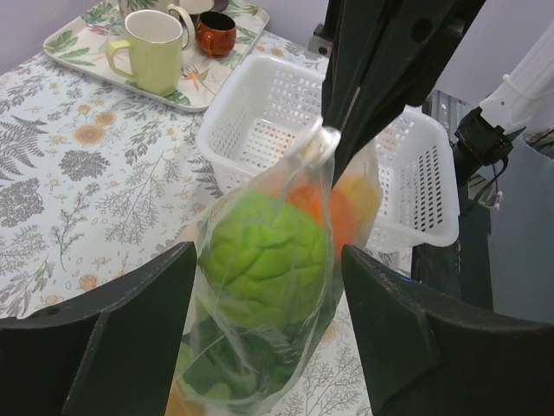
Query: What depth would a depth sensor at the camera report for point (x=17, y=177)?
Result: Roughly 433 millimeters
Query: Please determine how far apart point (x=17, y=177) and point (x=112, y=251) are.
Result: Roughly 167 millimeters
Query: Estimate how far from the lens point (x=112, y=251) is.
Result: Roughly 408 millimeters
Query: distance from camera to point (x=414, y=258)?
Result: Roughly 517 millimeters
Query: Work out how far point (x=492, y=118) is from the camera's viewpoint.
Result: Roughly 531 millimeters
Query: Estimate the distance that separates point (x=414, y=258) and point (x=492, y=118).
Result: Roughly 256 millimeters
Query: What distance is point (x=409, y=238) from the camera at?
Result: Roughly 420 millimeters
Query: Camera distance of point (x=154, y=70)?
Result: Roughly 519 millimeters
